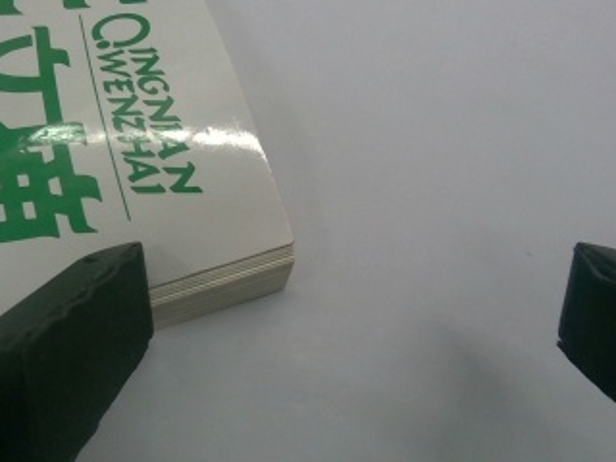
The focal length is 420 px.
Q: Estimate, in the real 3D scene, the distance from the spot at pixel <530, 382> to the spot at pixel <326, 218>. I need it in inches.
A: 2.8 inches.
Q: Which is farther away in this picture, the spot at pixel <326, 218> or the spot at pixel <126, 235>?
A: The spot at pixel <326, 218>.
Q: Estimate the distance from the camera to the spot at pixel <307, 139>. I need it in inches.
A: 5.5 inches.
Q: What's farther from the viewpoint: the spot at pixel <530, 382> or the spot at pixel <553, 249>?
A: The spot at pixel <553, 249>.
